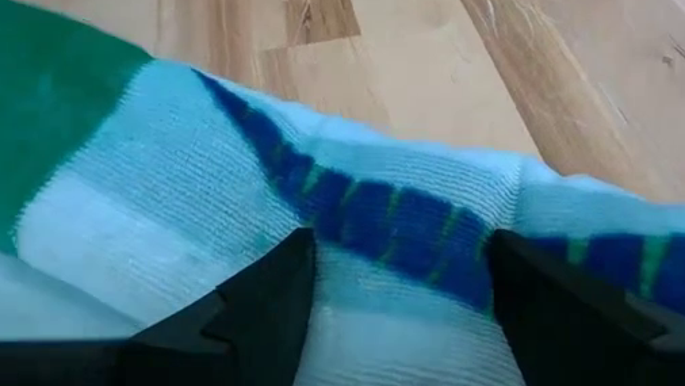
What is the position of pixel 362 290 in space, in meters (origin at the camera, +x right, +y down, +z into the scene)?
(0.005, 0.023, 0.107)

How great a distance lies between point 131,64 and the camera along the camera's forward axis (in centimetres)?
14.2

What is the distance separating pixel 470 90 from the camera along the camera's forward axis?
153mm

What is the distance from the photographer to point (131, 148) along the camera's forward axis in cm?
12.7

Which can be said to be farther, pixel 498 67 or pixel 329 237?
pixel 498 67

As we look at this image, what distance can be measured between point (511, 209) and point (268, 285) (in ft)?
0.211

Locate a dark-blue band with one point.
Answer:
(391, 224)

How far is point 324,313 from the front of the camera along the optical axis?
106 mm

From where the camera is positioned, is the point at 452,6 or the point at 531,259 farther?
the point at 452,6

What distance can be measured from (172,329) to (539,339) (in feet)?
0.213

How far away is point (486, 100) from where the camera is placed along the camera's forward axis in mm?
150

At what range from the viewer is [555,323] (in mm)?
76

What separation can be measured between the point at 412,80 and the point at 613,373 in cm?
11.7

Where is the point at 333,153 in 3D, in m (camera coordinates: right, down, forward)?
(-0.002, -0.011, 0.118)

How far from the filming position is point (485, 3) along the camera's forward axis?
17.2 centimetres

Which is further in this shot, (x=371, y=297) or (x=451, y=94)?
(x=451, y=94)

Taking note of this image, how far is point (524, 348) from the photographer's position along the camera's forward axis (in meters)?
0.088

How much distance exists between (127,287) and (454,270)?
8.0 cm
